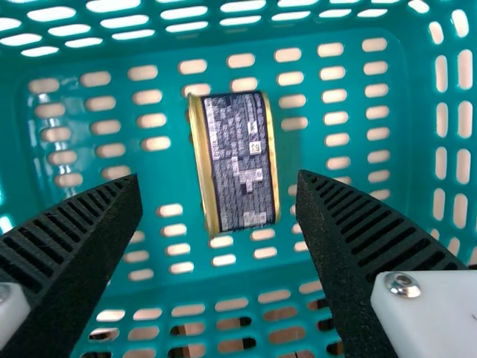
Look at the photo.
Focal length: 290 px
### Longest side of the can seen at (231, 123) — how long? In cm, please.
About 8.9 cm

